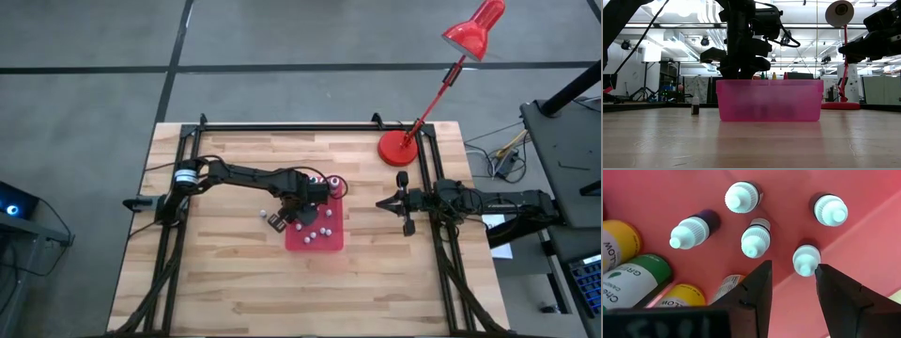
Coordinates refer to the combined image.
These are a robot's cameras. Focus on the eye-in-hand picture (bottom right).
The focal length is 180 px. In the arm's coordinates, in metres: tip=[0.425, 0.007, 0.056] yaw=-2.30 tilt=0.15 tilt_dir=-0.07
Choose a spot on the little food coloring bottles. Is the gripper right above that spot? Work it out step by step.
Little food coloring bottles: pixel (756, 239)
Where the gripper would land: (796, 268)
Gap right in the picture: about -0.022 m
Gap up in the picture: about 0.019 m
Picture right, in the arm's axes = (cos(yaw), sin(yaw)) = (cos(-2.30), sin(-2.30)) = (-0.666, -0.746)
Picture up, in the arm's axes = (-sin(yaw), cos(yaw)) = (0.746, -0.666)
Move = gap right * picture right + gap up * picture up = -0.022 * (-0.666, -0.746) + 0.019 * (0.746, -0.666) = (0.029, 0.004) m
New position = tip + move = (0.425, 0.007) + (0.029, 0.004) = (0.454, 0.011) m
Length of the move = sqrt(0.029^2 + 0.004^2) = 0.029 m
Lined up (within 0.02 m)? 0.029 >= 0.02, so no
